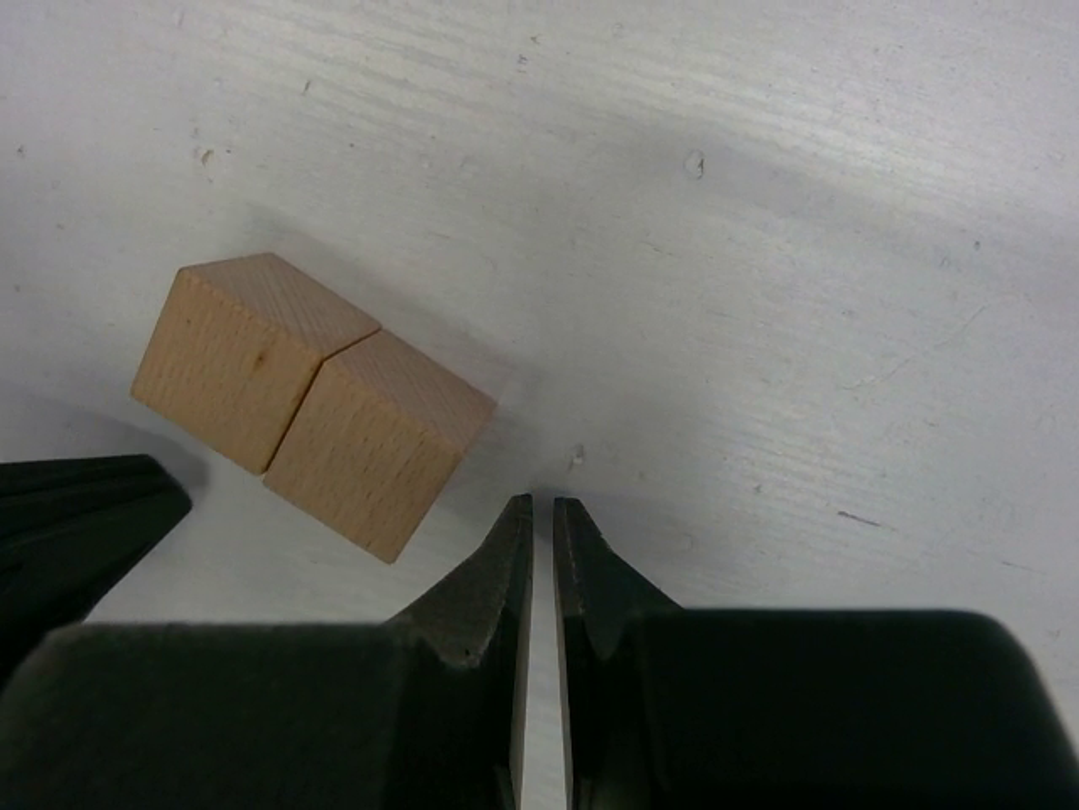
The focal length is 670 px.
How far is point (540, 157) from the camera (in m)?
0.128
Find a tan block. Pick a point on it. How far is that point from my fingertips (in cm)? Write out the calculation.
Where the fingertips would meet: at (546, 495), depth ≈ 14.9 cm
Tan block: at (248, 328), depth ≈ 11.7 cm
Forward = object depth - fingertip depth = 11.7 - 14.9 = -3.2 cm
Right of the fingertips ≈ -5.3 cm
Down from the fingertips ≈ -3.3 cm
Straight-line distance = √(forward² + right² + down²) = √((-3.2)² + (-5.3)² + (-3.3)²) = 7.0 cm
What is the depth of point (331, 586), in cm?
16.5
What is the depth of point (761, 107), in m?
0.120
